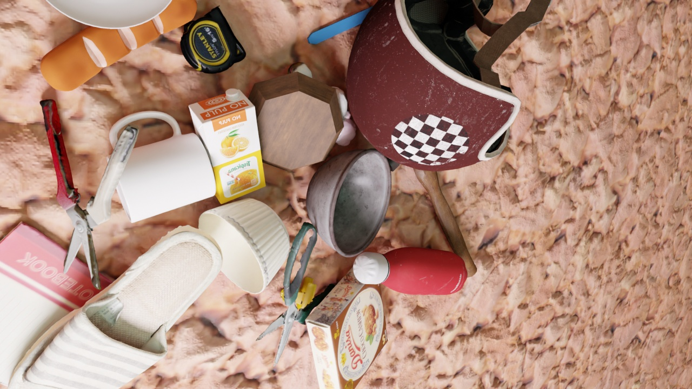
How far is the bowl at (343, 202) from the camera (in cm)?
66.0
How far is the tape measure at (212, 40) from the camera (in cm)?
54.2
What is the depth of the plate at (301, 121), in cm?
60.1
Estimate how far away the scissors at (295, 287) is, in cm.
66.2
